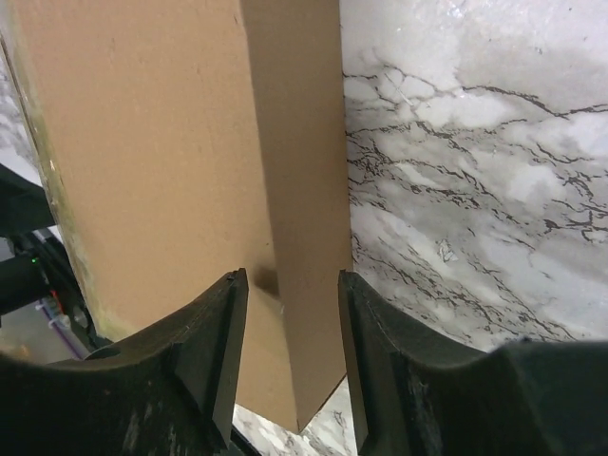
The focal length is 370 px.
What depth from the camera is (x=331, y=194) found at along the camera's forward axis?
174mm

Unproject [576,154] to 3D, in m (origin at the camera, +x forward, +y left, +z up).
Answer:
(0.131, -0.096, 0.027)

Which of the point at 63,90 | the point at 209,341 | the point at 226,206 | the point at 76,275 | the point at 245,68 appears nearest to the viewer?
the point at 209,341

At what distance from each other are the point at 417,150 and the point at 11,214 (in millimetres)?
308

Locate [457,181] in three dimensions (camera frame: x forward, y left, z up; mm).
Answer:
(157, -64, 21)

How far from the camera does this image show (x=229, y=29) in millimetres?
120

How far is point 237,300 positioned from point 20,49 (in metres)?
0.197

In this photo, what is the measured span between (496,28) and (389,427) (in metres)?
0.135

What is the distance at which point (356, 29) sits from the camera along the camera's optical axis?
15.9 cm

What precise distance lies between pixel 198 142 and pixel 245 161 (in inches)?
0.98

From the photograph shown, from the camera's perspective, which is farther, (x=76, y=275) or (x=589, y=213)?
(x=76, y=275)

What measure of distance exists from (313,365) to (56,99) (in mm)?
195

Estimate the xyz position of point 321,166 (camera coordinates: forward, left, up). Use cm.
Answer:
(16.5, -0.6, 2.8)

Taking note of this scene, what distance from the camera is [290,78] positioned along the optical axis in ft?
0.454

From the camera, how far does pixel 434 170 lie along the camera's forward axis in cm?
16.1

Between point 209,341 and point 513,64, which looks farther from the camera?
point 513,64

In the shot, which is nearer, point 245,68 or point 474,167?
point 245,68

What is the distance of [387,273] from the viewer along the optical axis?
0.193 meters

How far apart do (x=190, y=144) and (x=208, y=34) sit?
43 mm

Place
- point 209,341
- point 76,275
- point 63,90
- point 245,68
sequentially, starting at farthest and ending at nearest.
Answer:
point 76,275
point 63,90
point 245,68
point 209,341

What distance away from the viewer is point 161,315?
213 mm

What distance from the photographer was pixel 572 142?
0.130 meters

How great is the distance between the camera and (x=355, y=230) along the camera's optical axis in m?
0.195
